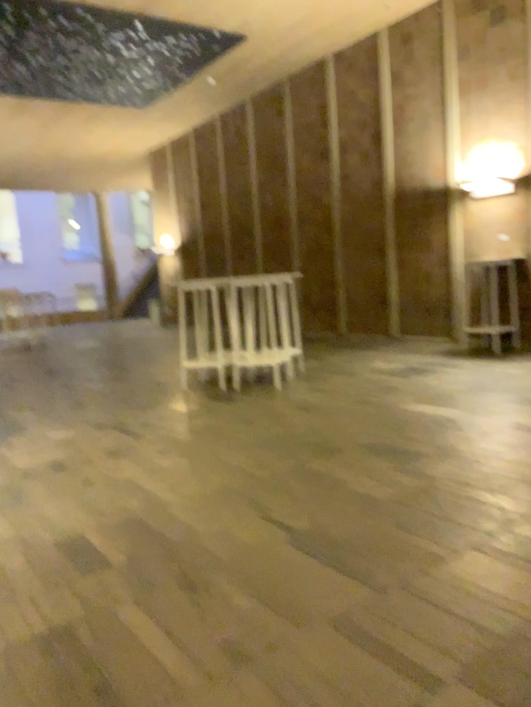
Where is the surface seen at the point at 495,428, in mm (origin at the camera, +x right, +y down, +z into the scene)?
(1537, 549, 3961)

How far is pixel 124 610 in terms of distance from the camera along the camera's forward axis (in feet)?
6.82

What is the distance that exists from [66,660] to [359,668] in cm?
89

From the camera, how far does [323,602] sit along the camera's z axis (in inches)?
81.1

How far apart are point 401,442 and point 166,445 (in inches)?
62.1

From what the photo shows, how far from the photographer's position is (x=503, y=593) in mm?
2047

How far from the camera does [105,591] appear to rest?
7.28ft

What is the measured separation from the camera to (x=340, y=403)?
4.89m

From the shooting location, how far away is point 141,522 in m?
2.83

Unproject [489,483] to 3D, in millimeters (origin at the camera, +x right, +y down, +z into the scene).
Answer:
(1148, 702, 3031)

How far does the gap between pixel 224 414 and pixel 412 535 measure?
8.19 feet

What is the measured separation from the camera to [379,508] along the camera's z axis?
2.81 metres

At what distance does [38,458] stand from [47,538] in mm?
1324

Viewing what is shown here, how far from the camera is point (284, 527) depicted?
8.79ft

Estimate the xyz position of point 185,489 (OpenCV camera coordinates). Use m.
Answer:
(-0.43, 0.78, 3.24)

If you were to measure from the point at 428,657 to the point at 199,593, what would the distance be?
834 millimetres

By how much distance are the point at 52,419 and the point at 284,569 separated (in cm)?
322

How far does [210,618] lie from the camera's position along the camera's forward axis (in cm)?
200
